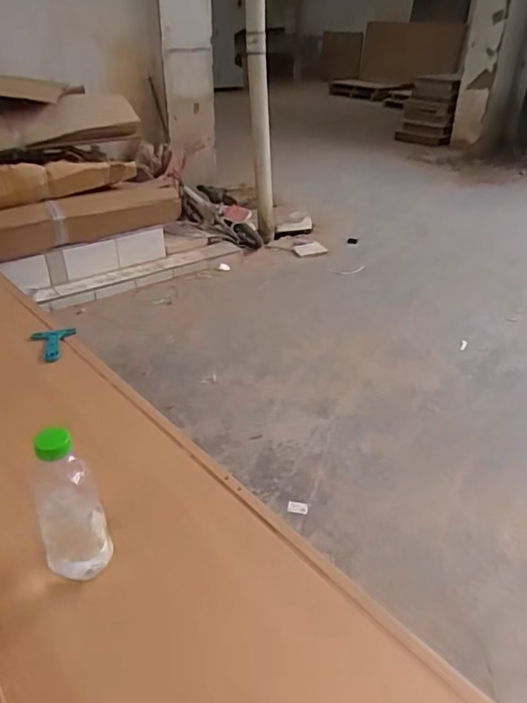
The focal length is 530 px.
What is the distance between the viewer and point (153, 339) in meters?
2.374

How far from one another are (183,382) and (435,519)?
3.470 ft

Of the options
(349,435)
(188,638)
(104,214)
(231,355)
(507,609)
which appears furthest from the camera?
(104,214)

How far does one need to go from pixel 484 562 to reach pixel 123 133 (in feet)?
7.242

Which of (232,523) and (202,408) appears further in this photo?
(202,408)

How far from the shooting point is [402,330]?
2.381 meters

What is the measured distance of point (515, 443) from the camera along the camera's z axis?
5.976ft

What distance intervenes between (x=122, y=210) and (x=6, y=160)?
0.574 m

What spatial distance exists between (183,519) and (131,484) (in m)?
0.116

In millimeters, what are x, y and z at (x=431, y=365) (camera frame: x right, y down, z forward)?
(703, 59, 2199)

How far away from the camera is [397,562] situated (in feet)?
4.610

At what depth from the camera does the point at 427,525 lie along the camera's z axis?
1.487 m

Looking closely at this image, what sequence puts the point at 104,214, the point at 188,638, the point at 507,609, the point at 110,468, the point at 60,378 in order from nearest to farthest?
the point at 188,638
the point at 110,468
the point at 60,378
the point at 507,609
the point at 104,214

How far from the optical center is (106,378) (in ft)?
3.537

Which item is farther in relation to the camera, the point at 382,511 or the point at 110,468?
the point at 382,511

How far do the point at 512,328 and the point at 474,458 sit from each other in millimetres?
838

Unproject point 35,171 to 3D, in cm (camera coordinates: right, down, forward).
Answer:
(-98.2, -77.8, 226.4)

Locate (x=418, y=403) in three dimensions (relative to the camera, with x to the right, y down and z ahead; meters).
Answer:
(0.591, 0.199, 1.998)

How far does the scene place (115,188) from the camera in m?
2.641

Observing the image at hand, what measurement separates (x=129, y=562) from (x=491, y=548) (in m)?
1.104

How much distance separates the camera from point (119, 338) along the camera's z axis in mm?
2360

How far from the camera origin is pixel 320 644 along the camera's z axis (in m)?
0.632

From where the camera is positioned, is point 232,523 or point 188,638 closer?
point 188,638
